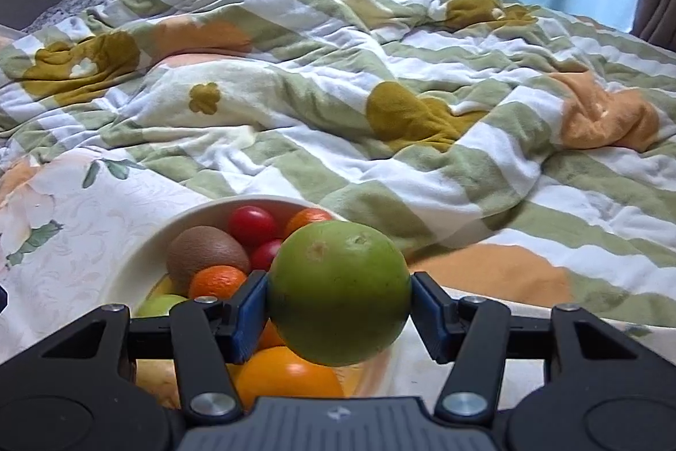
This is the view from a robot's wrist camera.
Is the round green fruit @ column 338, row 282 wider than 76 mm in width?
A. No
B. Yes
A
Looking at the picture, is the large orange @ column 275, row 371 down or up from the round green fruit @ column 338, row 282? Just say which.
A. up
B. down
B
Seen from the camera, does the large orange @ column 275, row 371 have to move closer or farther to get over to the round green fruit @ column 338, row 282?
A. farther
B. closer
B
